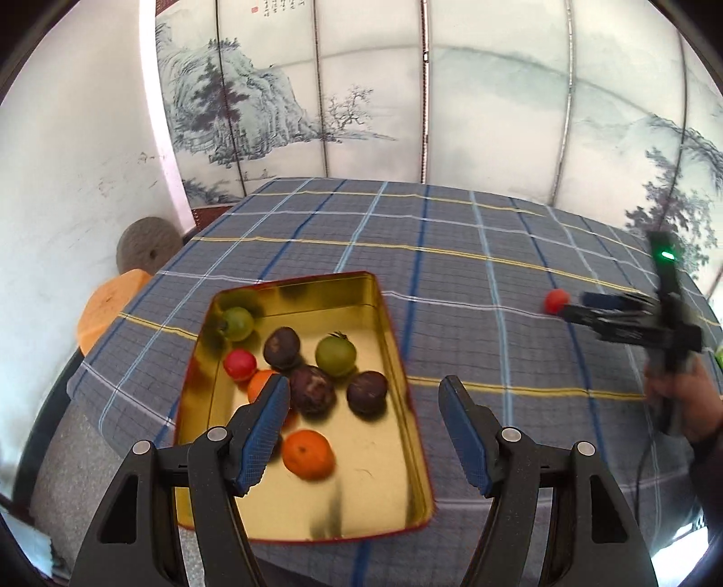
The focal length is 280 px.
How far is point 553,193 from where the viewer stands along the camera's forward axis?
0.77 m

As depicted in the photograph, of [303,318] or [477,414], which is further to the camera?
[303,318]

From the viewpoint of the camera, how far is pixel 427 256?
1.259ft

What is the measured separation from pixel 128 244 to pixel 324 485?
1.58 metres

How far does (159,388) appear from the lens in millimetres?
234

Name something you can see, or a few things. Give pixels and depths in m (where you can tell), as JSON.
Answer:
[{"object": "painted folding screen", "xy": [362, 90], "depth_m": 0.803}, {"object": "gold-lined toffee tin", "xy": [385, 327]}, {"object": "round grey stone", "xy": [147, 246], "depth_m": 1.191}, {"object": "orange stool", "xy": [109, 307]}, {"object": "white wall", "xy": [82, 158]}, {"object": "plaid tablecloth", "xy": [452, 235], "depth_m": 0.428}]

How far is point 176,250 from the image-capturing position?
138.9cm

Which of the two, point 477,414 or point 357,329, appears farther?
point 357,329

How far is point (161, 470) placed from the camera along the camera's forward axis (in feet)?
0.18

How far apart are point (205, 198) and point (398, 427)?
169.2cm

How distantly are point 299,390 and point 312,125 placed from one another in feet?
3.89

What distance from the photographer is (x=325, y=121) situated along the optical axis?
0.99 m

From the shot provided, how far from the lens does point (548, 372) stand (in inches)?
9.12

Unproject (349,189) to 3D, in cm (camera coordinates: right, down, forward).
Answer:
(-3.0, -26.5, 59.8)

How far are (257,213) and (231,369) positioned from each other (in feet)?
1.34

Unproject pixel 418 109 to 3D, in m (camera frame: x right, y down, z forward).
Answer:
(0.187, -0.651, 0.740)

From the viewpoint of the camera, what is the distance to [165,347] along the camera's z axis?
0.27 m
